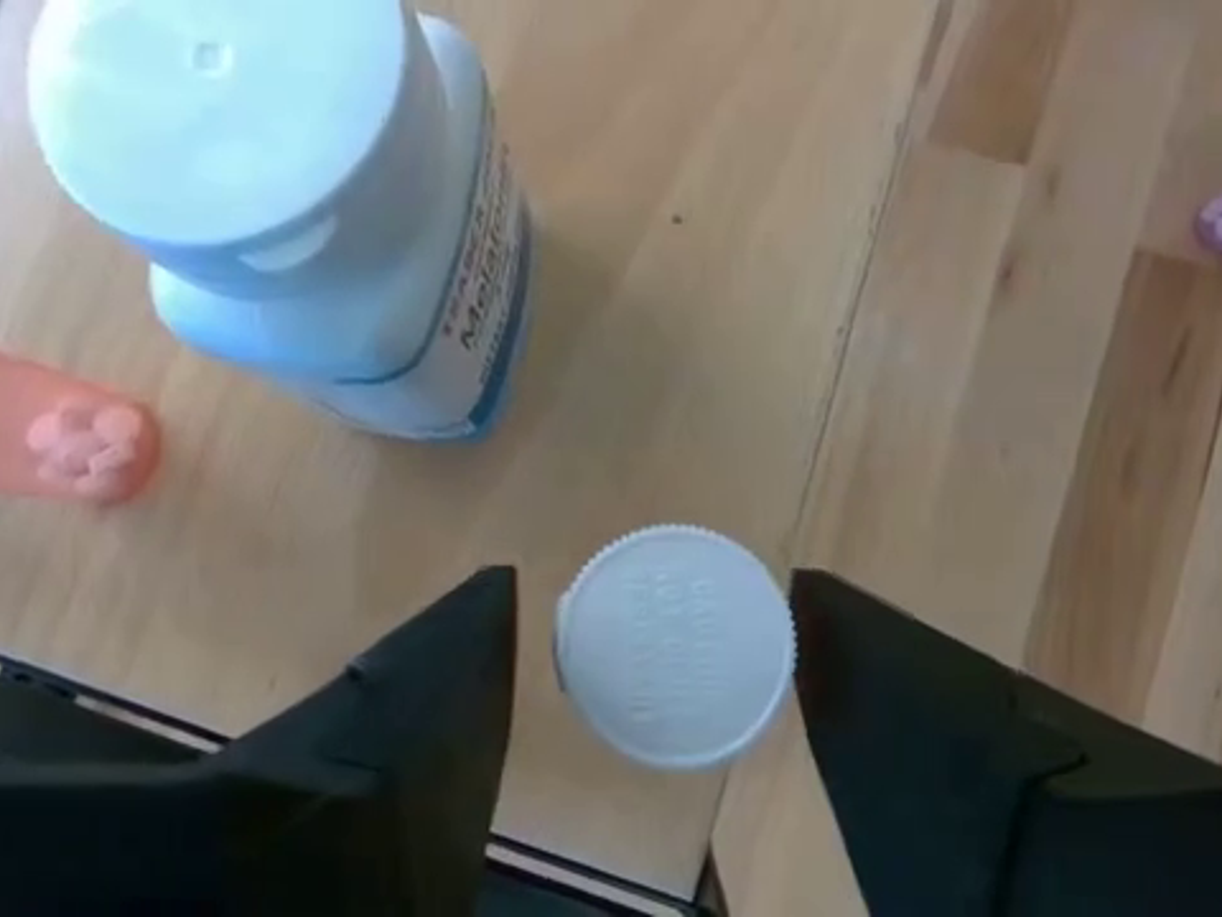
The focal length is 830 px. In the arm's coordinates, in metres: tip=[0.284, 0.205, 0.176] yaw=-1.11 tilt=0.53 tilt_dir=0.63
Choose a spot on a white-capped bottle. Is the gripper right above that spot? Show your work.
White-capped bottle: pixel (673, 645)
Going straight down, the gripper lands at: (669, 609)
Offset right in the picture: about 0.000 m
Offset up in the picture: about -0.004 m
Picture right, in the arm's axes = (cos(yaw), sin(yaw)) = (cos(-1.11), sin(-1.11)) = (0.445, -0.896)
Picture up, in the arm's axes = (-sin(yaw), cos(yaw)) = (0.896, 0.445)
Move = offset right * picture right + offset up * picture up = 0.000 * (0.445, -0.896) + (-0.004) * (0.896, 0.445) = (-0.004, -0.002) m
New position = tip + move = (0.284, 0.205) + (-0.004, -0.002) = (0.280, 0.203) m
Length of the move = sqrt((-0.004)^2 + (-0.002)^2) = 0.004 m
Lined up (within 0.02 m)? 0.004 < 0.02, so yes
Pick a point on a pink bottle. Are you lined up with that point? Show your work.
Pink bottle: pixel (19, 436)
Going straight down, the gripper lands at: (669, 609)
Offset right in the picture: about -0.103 m
Offset up in the picture: about 0.028 m
Picture right, in the arm's axes = (cos(yaw), sin(yaw)) = (cos(-1.11), sin(-1.11)) = (0.445, -0.896)
Picture up, in the arm's axes = (-sin(yaw), cos(yaw)) = (0.896, 0.445)
Move = offset right * picture right + offset up * picture up = -0.103 * (0.445, -0.896) + 0.028 * (0.896, 0.445) = (-0.021, 0.105) m
New position = tip + move = (0.284, 0.205) + (-0.021, 0.105) = (0.263, 0.310) m
Length of the move = sqrt((-0.021)^2 + 0.105^2) = 0.107 m
Lined up (within 0.02 m)? 0.107 >= 0.02, so no
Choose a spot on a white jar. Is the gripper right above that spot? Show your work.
White jar: pixel (322, 217)
Going straight down, the gripper lands at: (669, 609)
Offset right in the picture: about -0.033 m
Offset up in the picture: about 0.039 m
Picture right, in the arm's axes = (cos(yaw), sin(yaw)) = (cos(-1.11), sin(-1.11)) = (0.445, -0.896)
Picture up, in the arm's axes = (-sin(yaw), cos(yaw)) = (0.896, 0.445)
Move = offset right * picture right + offset up * picture up = -0.033 * (0.445, -0.896) + 0.039 * (0.896, 0.445) = (0.020, 0.047) m
New position = tip + move = (0.284, 0.205) + (0.020, 0.047) = (0.304, 0.252) m
Length of the move = sqrt(0.020^2 + 0.047^2) = 0.051 m
Lined up (within 0.02 m)? 0.051 >= 0.02, so no
